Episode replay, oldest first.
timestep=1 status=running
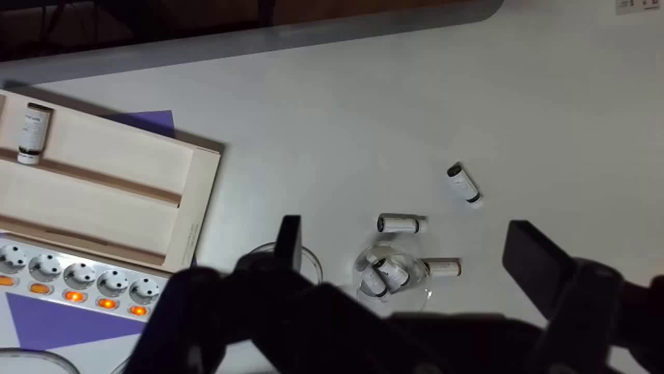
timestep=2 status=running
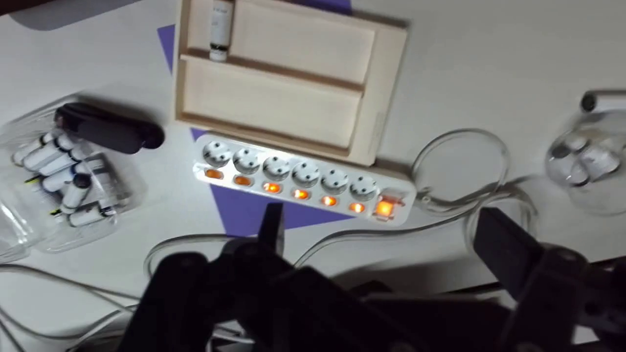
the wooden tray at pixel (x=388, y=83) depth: 0.470m
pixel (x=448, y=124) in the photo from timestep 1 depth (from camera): 0.606m
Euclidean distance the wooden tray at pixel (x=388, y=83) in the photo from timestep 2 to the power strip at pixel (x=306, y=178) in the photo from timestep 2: 0.173m
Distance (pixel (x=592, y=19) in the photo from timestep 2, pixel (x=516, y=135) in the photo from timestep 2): 0.165m
